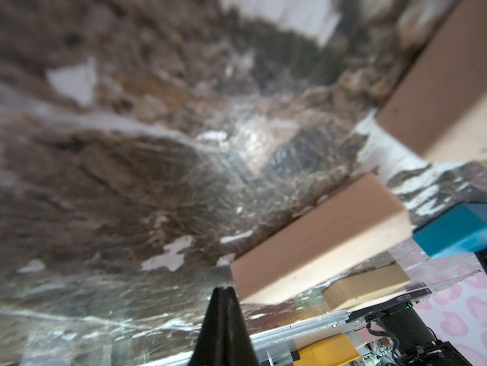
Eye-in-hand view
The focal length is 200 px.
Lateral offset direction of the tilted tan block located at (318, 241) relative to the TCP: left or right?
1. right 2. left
1
